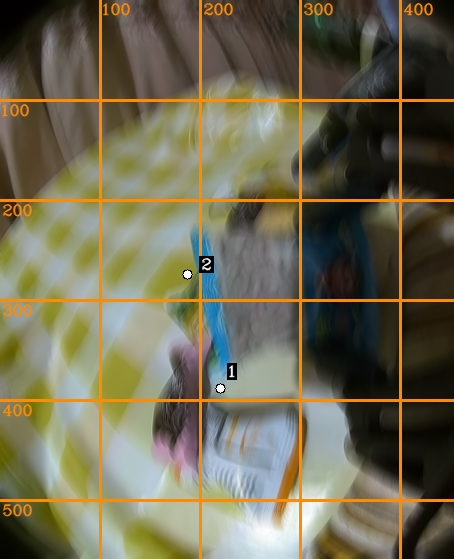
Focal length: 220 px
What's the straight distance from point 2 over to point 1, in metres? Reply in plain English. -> 0.11 m
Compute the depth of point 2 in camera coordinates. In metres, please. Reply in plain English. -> Around 0.19 m.
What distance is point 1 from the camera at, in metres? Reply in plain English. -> Approximately 0.12 m.
